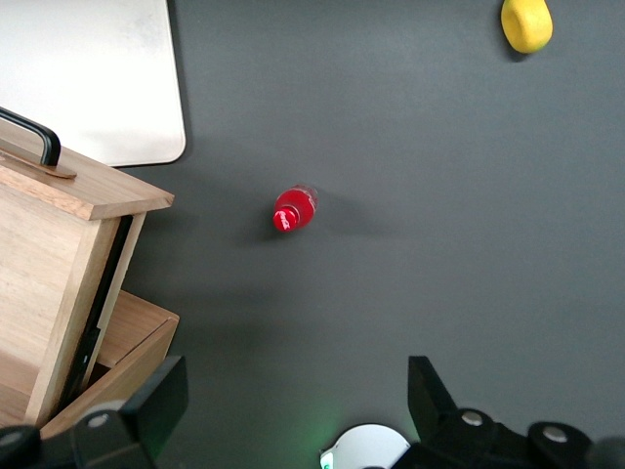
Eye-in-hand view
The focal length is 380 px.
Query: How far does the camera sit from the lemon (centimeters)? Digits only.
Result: 49.5
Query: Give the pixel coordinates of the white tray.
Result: (88, 78)
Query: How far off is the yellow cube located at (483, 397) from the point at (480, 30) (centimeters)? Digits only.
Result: not visible
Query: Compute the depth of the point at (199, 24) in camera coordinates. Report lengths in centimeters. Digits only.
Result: 56.6
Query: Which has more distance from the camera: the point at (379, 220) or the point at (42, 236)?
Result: point at (379, 220)
